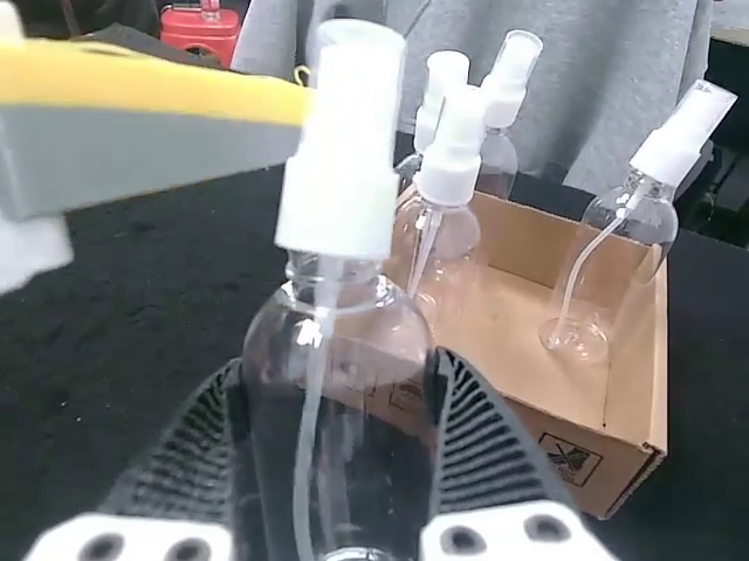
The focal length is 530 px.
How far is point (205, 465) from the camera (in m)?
0.096
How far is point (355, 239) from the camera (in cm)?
10.0
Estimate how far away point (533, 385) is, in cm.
26.9
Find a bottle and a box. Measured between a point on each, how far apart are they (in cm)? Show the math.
Bottle: pixel (633, 221), depth ≈ 24.4 cm
Box: pixel (597, 417), depth ≈ 25.7 cm
Offset across the image ≈ 9.4 cm
Depth offset = 25.7 - 24.4 = 1.3 cm
Straight-line distance = sqrt(offset across the image^2 + depth offset^2) = sqrt(9.4^2 + 1.3^2) = 9.5 cm
